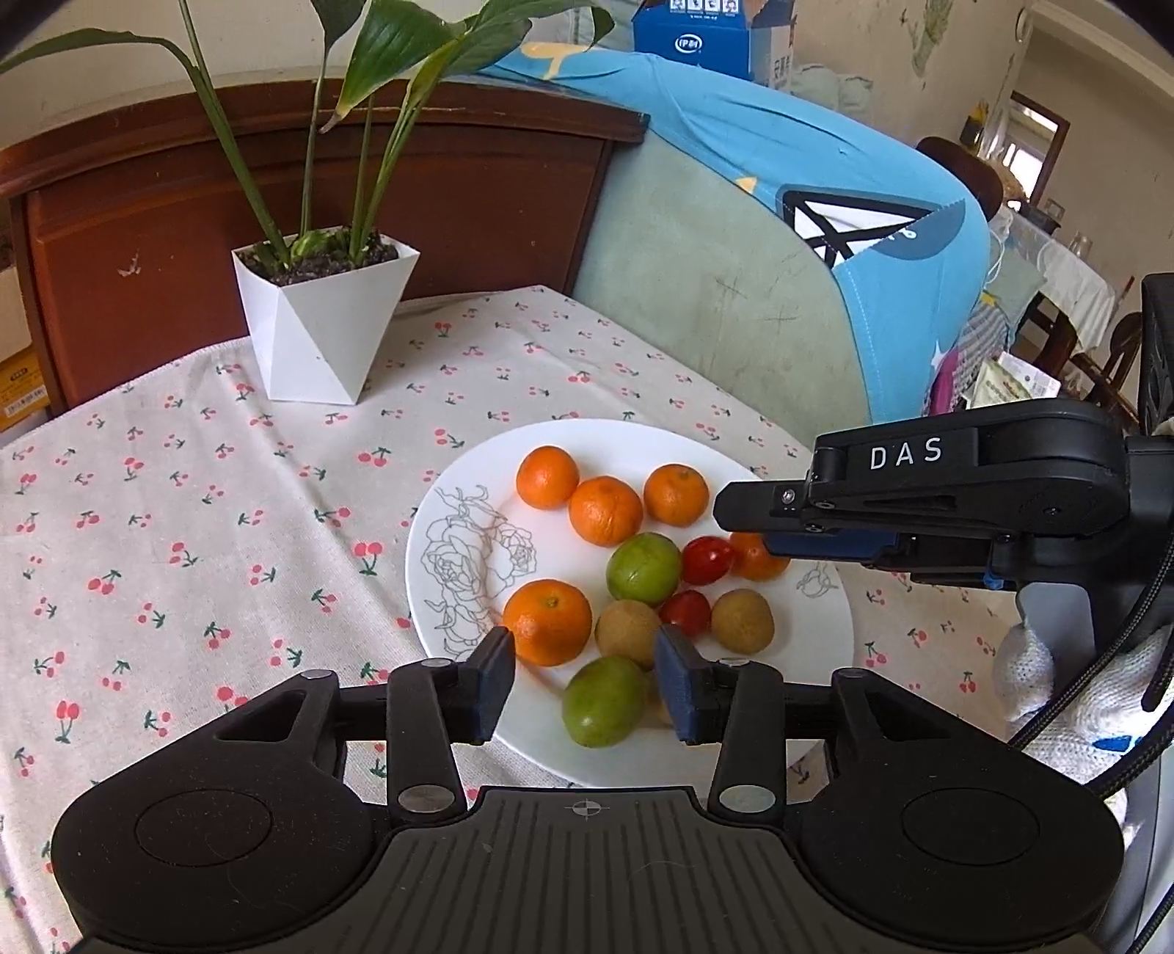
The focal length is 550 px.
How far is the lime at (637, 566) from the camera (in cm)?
22.5
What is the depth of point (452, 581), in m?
0.209
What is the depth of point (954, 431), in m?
0.104
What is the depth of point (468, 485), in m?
0.247
